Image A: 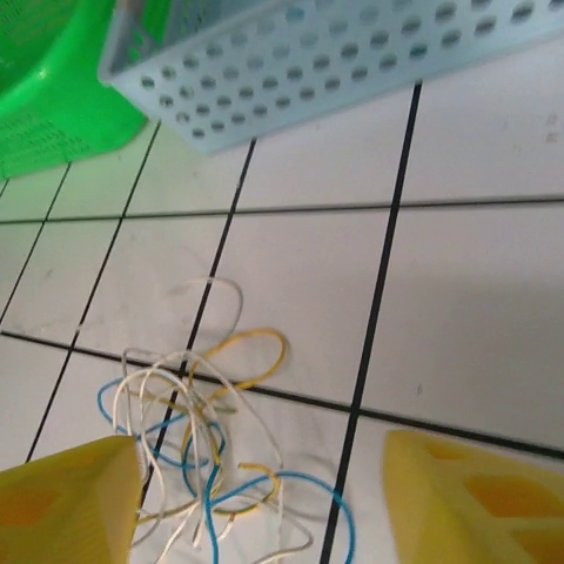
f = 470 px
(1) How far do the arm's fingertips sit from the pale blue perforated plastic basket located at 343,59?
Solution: ~20.9 cm
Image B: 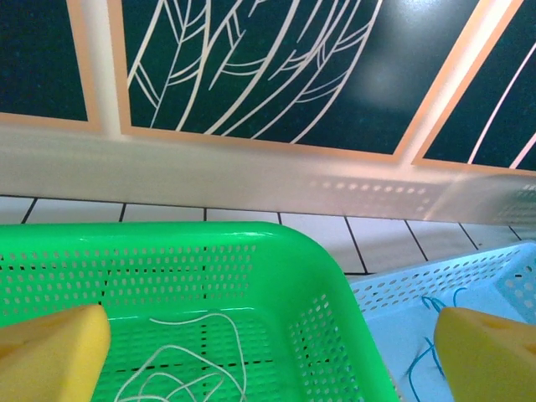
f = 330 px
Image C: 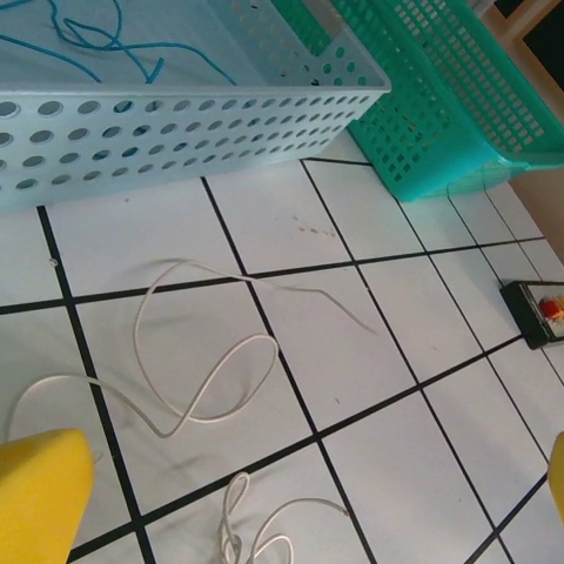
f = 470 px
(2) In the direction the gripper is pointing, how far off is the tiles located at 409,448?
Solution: ~14.2 cm
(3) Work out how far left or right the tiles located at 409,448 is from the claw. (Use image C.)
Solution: 5.7 cm to the right
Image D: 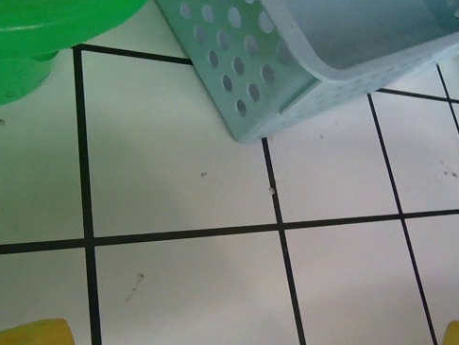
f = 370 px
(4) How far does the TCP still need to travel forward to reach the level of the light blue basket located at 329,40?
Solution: ~22.5 cm
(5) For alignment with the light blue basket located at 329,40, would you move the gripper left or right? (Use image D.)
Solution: right
